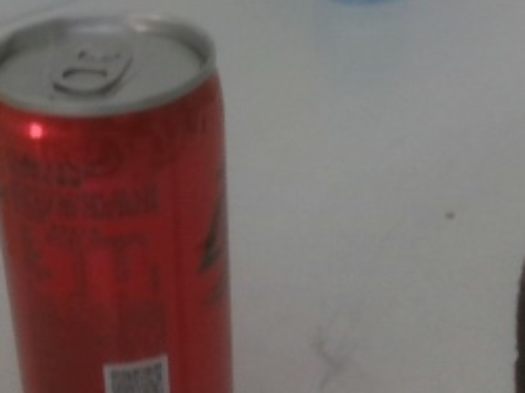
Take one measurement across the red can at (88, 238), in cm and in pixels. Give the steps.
True size ≈ 5.2 cm
Edges: (3, 242), (225, 234)
Size in the image = √((225 - 3)² + (242 - 234)²) = 222 px
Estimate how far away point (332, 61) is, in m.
0.553
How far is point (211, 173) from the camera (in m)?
0.218
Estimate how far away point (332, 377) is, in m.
0.330
